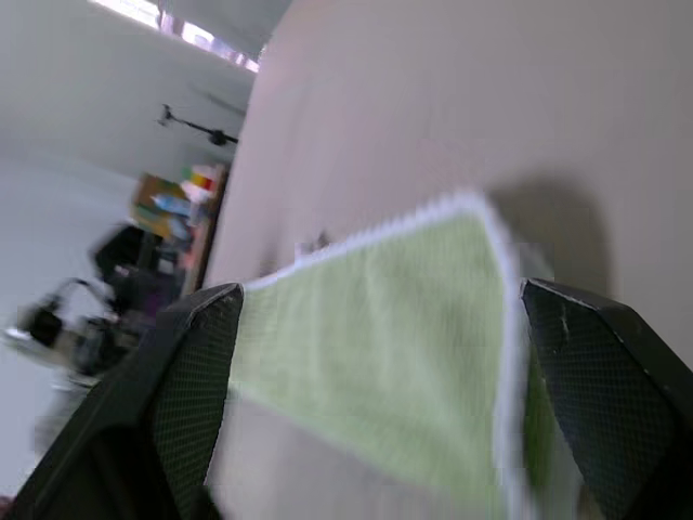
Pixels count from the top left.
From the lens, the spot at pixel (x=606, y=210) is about 13.8 cm away.
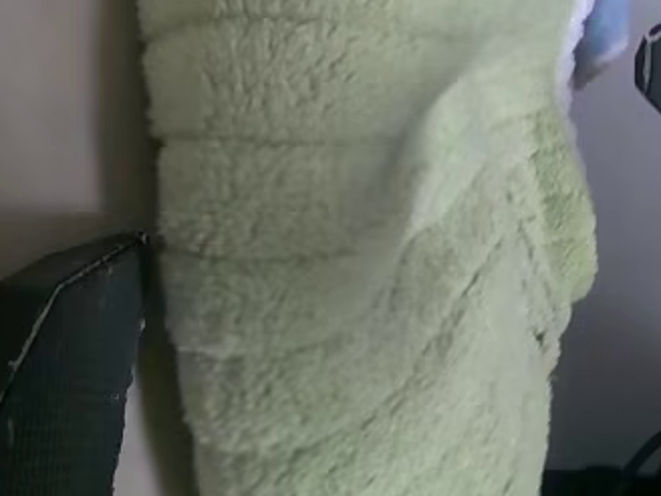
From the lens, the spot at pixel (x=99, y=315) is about 8.2 cm away.
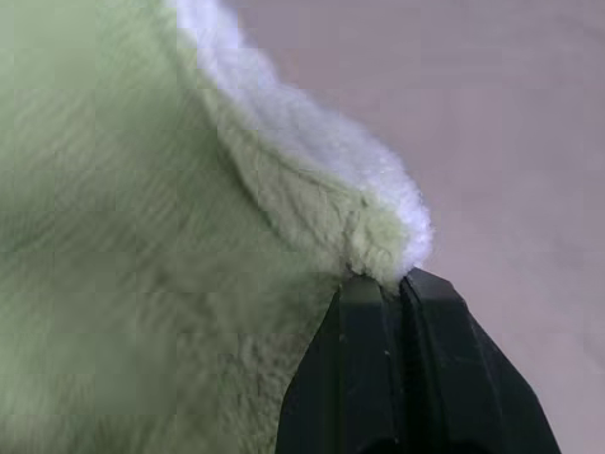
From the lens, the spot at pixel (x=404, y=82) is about 13.3 cm away.
